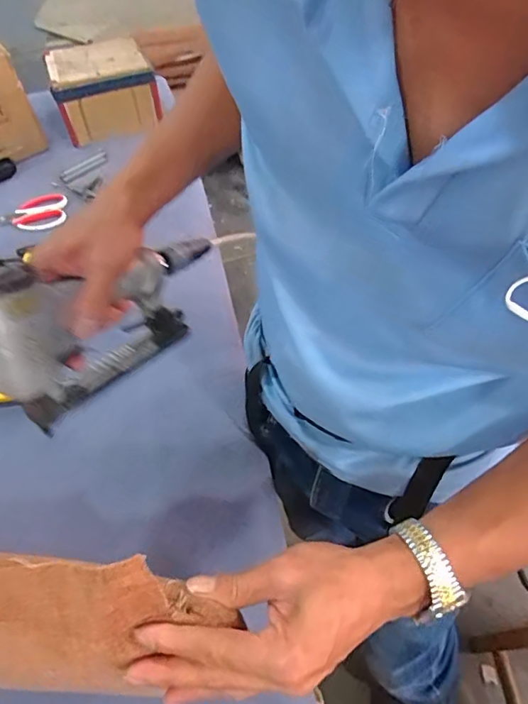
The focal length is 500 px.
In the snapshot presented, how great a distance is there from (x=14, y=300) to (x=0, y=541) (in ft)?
1.159

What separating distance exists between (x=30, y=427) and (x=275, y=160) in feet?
1.662

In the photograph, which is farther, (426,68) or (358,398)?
(358,398)

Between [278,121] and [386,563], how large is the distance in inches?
10.50

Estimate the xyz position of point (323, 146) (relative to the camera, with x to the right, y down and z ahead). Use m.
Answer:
(0.031, -0.107, 0.257)

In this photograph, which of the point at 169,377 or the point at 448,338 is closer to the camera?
the point at 448,338

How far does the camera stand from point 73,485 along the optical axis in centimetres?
59.0

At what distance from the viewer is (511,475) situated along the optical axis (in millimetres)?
325

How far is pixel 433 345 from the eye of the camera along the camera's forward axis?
299 millimetres

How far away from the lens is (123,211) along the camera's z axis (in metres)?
0.398

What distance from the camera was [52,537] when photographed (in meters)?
0.549

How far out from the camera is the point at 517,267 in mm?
217

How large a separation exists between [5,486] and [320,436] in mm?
388

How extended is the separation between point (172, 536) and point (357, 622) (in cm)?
28.9

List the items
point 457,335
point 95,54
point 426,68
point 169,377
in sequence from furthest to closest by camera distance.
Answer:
1. point 95,54
2. point 169,377
3. point 457,335
4. point 426,68

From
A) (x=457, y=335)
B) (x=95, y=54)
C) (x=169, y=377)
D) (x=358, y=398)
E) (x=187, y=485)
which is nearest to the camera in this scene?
(x=457, y=335)

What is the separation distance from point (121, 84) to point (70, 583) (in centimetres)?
104.3

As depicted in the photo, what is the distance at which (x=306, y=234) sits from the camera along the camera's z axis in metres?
0.312

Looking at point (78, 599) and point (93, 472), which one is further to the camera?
point (93, 472)

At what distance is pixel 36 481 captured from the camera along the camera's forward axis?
594 millimetres

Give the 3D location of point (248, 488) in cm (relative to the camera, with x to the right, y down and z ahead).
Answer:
(-1.7, 15.3, 55.4)

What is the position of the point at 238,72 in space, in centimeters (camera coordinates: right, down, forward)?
(-1.4, -15.4, 27.2)

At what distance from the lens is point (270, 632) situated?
0.915ft
